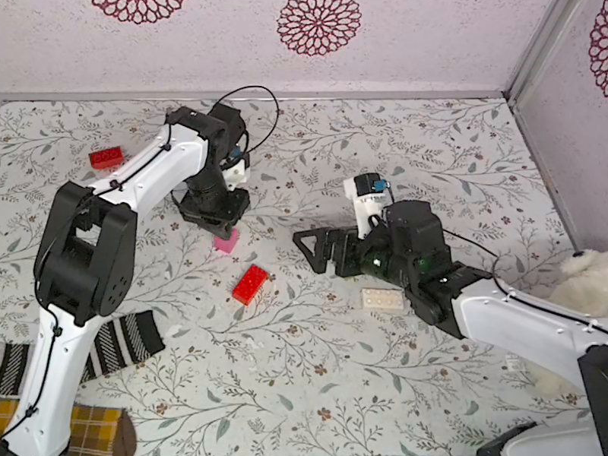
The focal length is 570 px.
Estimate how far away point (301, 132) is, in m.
1.184
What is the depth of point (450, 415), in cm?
83.0
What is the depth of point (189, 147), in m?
0.710
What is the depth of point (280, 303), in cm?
93.5
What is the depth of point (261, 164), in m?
1.131
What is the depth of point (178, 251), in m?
1.000
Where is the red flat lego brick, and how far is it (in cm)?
(254, 279), 94.6 cm
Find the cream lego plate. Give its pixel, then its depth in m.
(369, 298), 0.924 m
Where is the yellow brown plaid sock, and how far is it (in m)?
(100, 436), 0.804 m
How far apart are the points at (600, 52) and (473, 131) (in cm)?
26.4
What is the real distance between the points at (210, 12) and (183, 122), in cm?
45.1
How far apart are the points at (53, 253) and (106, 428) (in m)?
0.354
